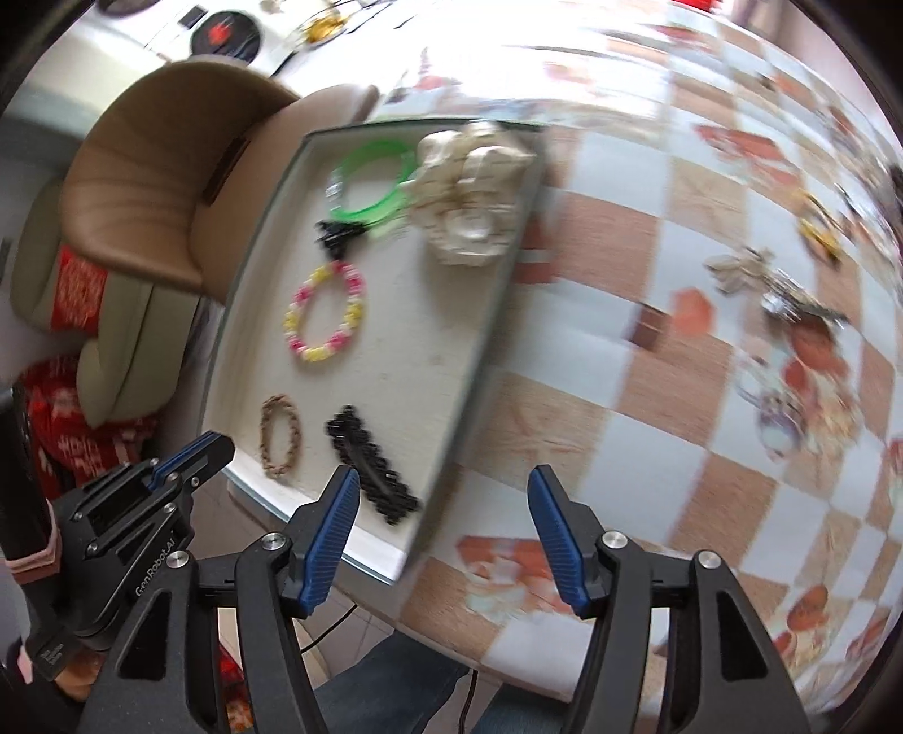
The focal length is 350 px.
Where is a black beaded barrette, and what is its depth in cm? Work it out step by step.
Location: (384, 488)
Edges: (335, 415), (404, 516)
Apparent size = √((404 − 335)² + (516 − 415)²) = 122 px
Real size ≈ 7.9 cm
Distance from the camera = focal length × real size / apparent size = 350 × 7.9 / 122 = 22.7 cm
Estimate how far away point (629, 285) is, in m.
0.177
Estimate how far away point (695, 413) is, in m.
0.159
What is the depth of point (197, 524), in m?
1.123
